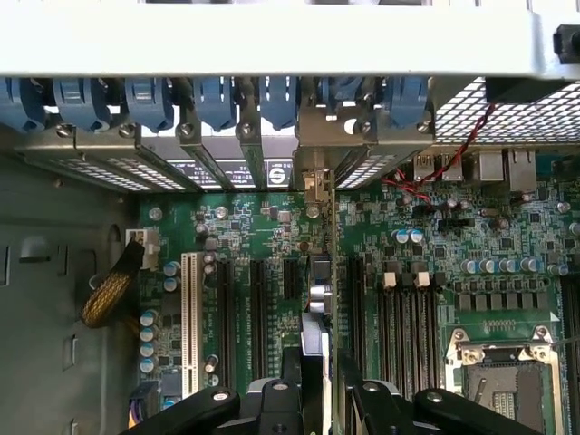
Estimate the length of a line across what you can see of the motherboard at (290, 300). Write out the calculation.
Real size ≈ 27.7 cm
Edge pixels: (140, 297), (566, 306)
Size in the image = √((566 - 140)² + (306 - 297)²) = 426 px
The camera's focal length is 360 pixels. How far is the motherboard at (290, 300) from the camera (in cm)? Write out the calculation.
Depth = focal length × real size / size in the image = 360 × 27.7 / 426 = 23.4 cm
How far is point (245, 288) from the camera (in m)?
0.226
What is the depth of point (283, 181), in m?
0.204
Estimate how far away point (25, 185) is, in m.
0.133
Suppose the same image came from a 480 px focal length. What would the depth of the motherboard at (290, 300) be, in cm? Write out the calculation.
Depth = focal length × real size / size in the image = 480 × 27.7 / 426 = 31.2 cm
